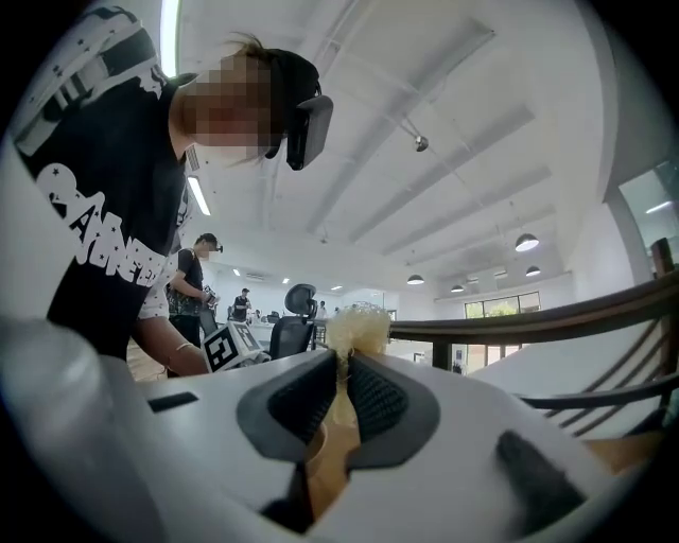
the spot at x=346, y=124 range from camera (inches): 79
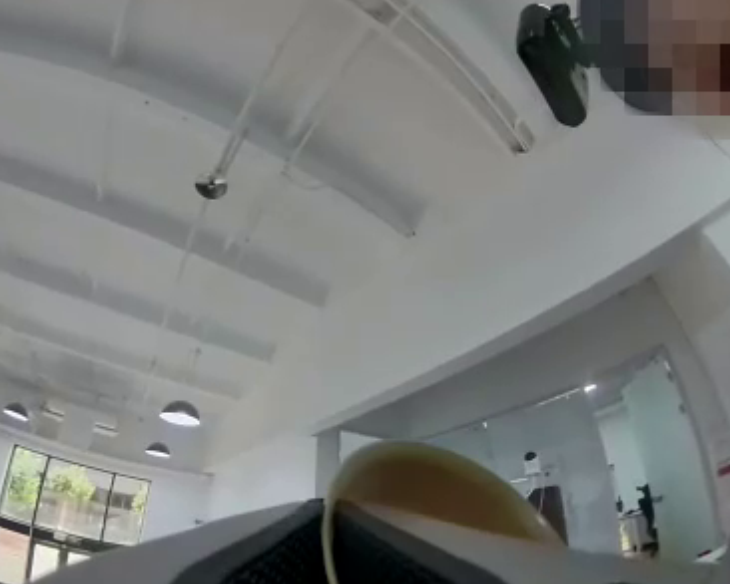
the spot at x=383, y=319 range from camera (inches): 112
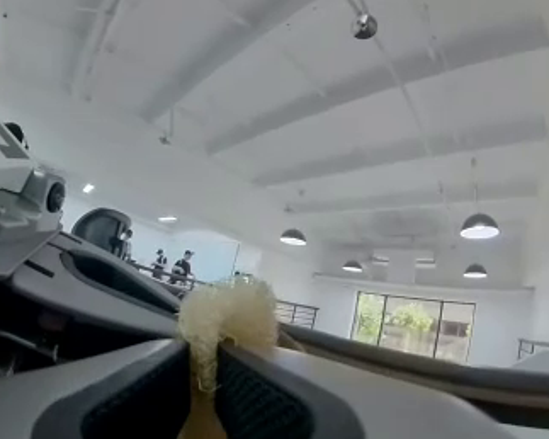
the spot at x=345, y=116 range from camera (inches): 153
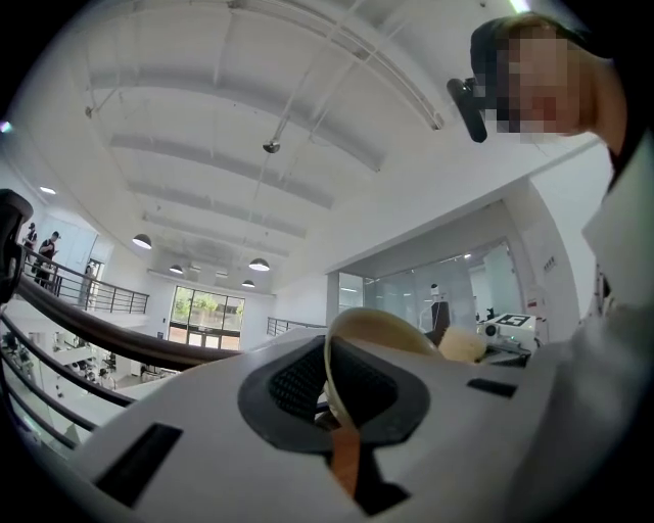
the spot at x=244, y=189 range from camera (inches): 130
